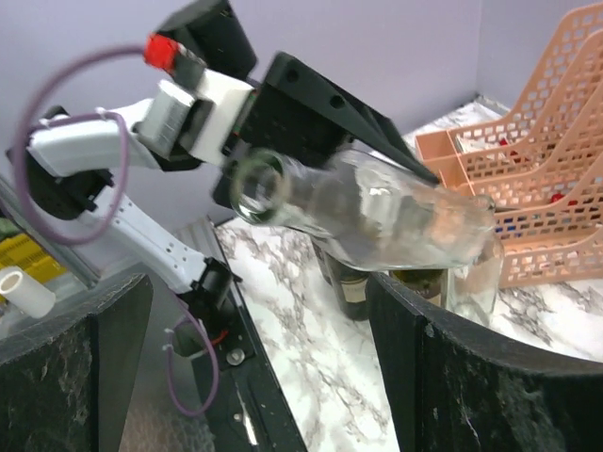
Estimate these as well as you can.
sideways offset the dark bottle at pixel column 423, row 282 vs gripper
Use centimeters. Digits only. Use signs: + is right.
18.7
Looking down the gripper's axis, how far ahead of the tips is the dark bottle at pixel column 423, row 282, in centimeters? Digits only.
18.9
